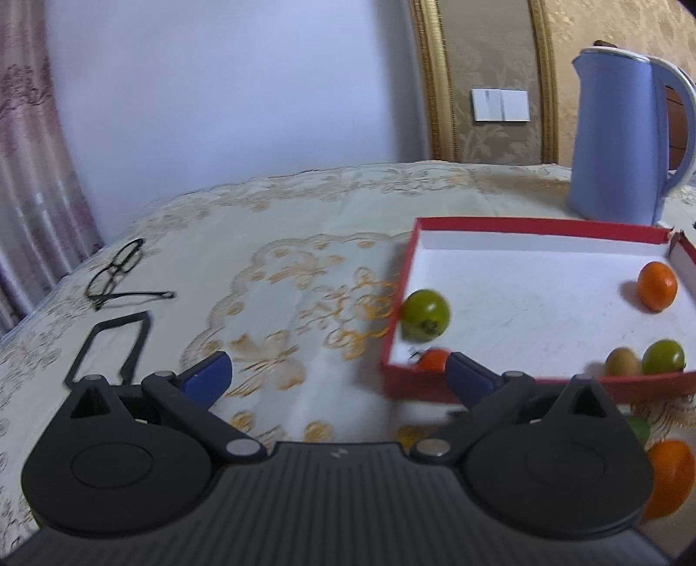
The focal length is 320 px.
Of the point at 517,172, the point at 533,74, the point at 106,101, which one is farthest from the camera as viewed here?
the point at 106,101

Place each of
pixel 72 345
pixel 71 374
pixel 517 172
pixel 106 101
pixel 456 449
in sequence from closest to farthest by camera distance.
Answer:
pixel 456 449 < pixel 71 374 < pixel 72 345 < pixel 517 172 < pixel 106 101

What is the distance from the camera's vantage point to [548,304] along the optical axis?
0.722 ft

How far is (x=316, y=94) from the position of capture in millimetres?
801

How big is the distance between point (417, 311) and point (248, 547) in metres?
0.184

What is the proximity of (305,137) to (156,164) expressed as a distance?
1.664ft

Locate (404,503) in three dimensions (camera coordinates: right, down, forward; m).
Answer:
(0.012, 0.041, 0.047)

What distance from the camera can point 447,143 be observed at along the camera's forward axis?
765mm

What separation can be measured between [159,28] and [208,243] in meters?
0.840

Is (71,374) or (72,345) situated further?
(72,345)

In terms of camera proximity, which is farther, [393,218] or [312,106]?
[312,106]

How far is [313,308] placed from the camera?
272mm

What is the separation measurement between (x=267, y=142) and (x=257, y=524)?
956mm

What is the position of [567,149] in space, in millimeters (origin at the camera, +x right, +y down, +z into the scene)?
(703, -388, 761)

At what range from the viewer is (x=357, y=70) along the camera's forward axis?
30.00 inches

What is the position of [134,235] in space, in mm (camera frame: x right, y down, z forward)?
(-407, -79, 550)

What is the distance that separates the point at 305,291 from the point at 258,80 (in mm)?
770

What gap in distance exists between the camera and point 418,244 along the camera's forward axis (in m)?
0.302

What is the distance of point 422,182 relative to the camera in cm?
49.3

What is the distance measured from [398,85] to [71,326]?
910 mm

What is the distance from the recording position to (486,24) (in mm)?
590

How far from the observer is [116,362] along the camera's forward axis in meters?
0.246

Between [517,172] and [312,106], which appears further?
[312,106]
